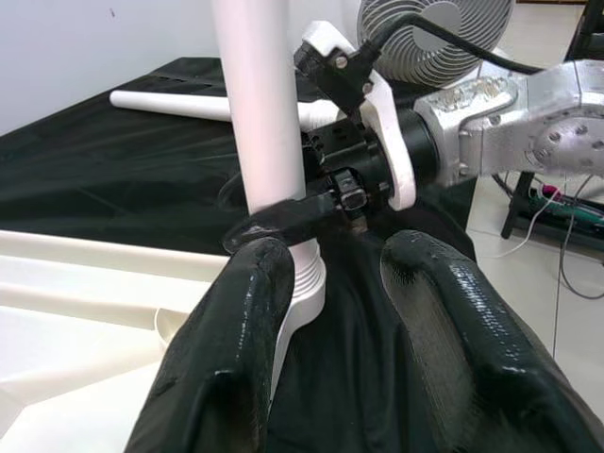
In this photo, of the surface at (79, 357) and the surface at (259, 310), the more distant one is the surface at (79, 357).
Judging by eye, the surface at (338, 74) is 19 centimeters from the camera.
The estimated depth of the surface at (302, 348) from the camera is 25 centimeters.
Between the surface at (11, 175) and the surface at (416, 264), the more distant from the lens is the surface at (11, 175).
In camera coordinates, the surface at (109, 190) has a depth of 39 centimeters.
